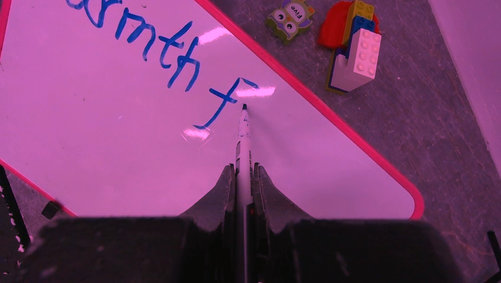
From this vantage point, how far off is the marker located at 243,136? Approximately 6.1 inches
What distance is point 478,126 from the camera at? Approximately 17.9 inches
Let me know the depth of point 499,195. Approximately 17.7 inches
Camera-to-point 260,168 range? Approximately 5.2 inches
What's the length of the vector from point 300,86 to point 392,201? Approximately 4.4 inches
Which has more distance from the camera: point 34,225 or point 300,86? Point 34,225
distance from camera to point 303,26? Approximately 15.0 inches
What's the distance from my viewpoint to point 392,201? Approximately 7.5 inches
